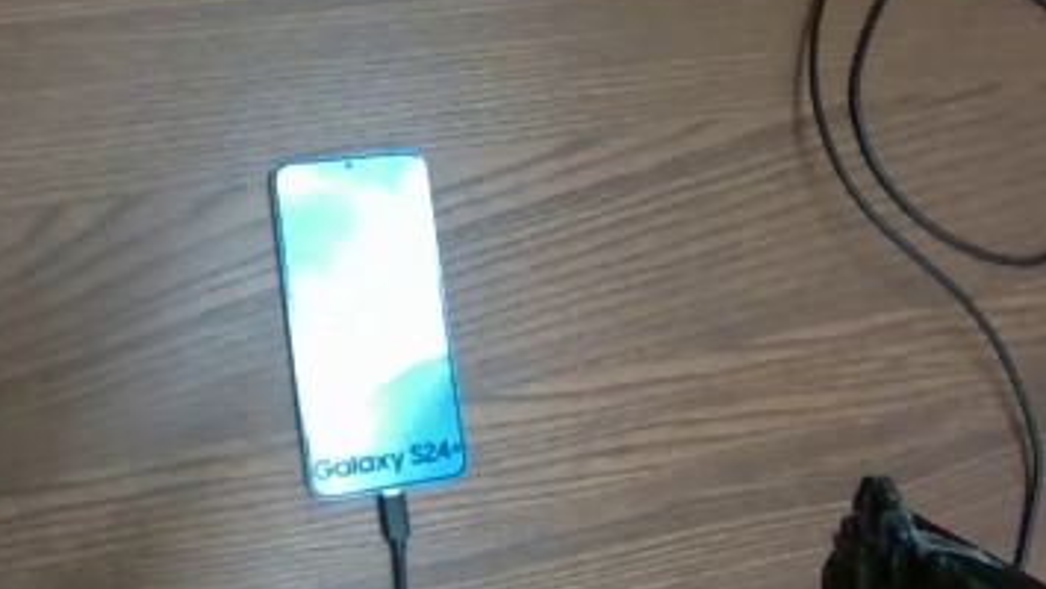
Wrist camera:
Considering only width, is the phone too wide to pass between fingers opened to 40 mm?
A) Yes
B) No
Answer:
A
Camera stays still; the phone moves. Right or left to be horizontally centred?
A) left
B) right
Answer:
B
